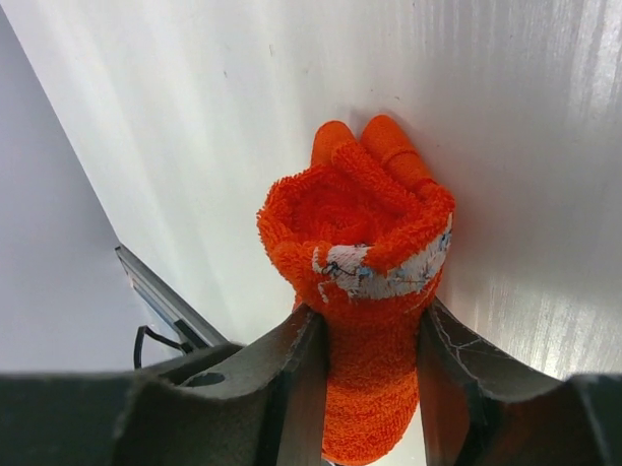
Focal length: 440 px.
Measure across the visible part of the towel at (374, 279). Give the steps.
True span ≈ 10.6 cm
Opposite edges: (329, 122), (413, 413)
Apparent span = √((413 - 329)² + (413 - 122)²) = 303 px
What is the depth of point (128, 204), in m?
0.46
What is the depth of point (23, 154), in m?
0.55
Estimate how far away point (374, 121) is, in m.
0.14
